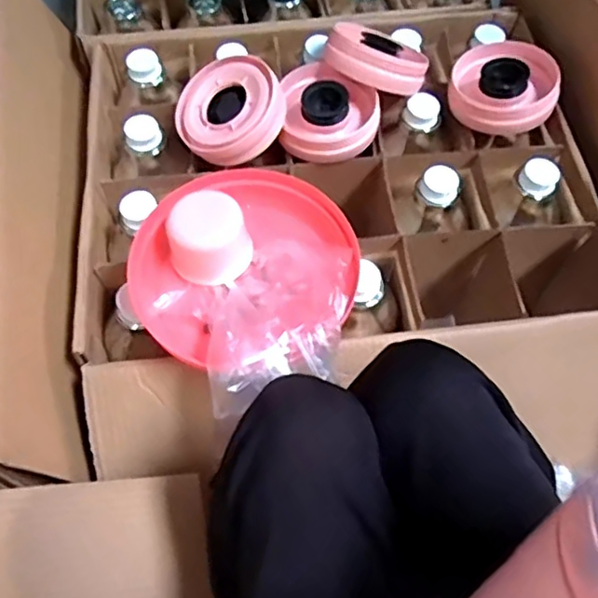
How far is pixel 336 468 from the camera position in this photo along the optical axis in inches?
15.38

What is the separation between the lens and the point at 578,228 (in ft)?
2.436

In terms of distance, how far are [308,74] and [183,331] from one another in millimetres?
387

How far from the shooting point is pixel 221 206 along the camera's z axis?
62.5 cm

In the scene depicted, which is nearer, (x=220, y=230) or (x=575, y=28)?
(x=220, y=230)

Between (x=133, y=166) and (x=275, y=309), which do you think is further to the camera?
(x=133, y=166)

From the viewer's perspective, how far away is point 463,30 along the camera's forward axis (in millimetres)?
881

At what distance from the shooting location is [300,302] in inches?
23.88

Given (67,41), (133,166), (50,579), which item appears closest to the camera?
(50,579)

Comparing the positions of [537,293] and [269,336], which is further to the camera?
[537,293]

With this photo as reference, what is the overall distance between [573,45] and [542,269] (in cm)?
30.5

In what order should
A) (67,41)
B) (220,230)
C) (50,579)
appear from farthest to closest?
(67,41) → (220,230) → (50,579)

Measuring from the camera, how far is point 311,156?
75.5 cm

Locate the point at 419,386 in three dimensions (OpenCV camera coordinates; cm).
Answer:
(8.3, 6.0, 42.1)

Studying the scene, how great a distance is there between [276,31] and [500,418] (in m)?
0.672

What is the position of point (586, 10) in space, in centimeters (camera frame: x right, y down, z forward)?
(36.9, -37.0, 78.4)

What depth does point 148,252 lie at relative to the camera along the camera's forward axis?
0.650 meters

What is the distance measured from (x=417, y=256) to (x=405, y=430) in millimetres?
361

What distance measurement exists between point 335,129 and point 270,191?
0.508ft

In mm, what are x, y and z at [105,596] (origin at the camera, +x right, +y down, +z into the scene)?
(-159, 244, 502)

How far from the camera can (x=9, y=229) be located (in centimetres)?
65.0

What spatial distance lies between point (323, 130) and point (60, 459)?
490mm

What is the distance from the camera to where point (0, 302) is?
0.596 m
